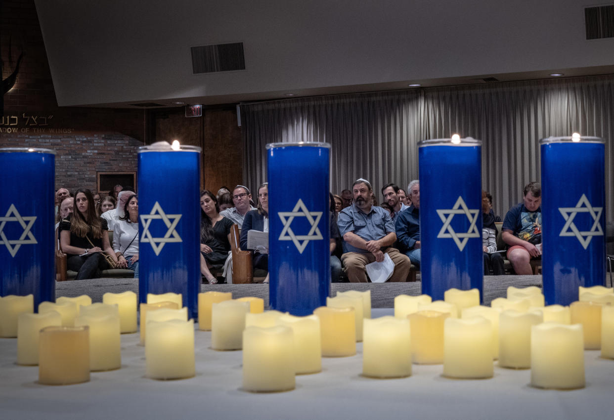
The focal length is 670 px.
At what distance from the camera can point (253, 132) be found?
11.6 meters

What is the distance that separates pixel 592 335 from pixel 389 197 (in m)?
6.22

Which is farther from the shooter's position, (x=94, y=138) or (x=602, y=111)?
(x=94, y=138)

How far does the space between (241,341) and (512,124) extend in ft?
31.1

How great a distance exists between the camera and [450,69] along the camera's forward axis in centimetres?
901

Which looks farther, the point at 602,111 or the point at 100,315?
the point at 602,111

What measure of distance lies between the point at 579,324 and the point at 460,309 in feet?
1.31

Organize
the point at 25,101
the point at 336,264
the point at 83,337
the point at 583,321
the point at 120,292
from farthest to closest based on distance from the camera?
the point at 25,101
the point at 336,264
the point at 120,292
the point at 583,321
the point at 83,337

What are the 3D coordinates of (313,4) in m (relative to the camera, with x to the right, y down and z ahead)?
(0.09, -2.75, 8.94)

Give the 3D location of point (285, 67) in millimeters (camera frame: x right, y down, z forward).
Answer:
(-311, -2055, 9680)

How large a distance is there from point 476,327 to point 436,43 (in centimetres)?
846

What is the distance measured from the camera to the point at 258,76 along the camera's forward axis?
9922 mm

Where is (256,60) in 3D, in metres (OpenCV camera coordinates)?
(-0.74, -2.19, 9.78)

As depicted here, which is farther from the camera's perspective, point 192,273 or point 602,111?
point 602,111

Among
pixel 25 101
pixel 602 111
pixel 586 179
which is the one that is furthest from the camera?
pixel 25 101

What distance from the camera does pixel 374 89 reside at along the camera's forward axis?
1042cm

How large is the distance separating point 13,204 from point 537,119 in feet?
30.9

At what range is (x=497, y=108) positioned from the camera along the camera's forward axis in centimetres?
1002

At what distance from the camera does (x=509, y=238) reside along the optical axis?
5.61 m

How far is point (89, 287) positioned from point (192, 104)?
9690 millimetres

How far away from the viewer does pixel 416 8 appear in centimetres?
870

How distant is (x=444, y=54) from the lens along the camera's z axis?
8945 mm

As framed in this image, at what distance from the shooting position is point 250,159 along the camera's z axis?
38.2 feet
